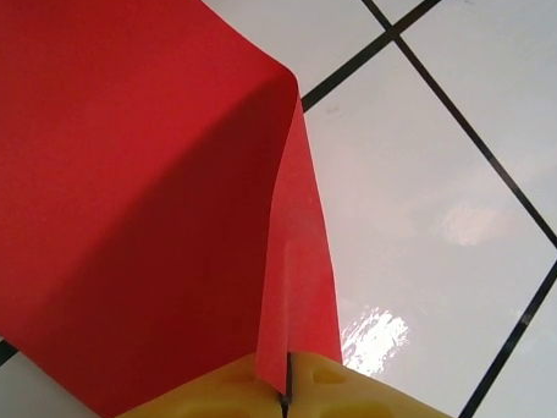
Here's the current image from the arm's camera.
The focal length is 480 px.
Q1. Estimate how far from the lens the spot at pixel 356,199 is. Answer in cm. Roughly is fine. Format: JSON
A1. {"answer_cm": 14}

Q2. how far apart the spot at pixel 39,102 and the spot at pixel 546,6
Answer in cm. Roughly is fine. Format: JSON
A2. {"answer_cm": 20}

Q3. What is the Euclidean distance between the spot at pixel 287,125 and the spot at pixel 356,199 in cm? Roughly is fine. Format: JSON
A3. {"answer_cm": 3}

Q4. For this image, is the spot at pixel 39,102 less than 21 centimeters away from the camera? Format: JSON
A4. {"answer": true}

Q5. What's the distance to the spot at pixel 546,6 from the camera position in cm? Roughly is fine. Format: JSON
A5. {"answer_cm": 20}

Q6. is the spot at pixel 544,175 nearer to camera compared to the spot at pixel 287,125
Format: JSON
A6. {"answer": false}

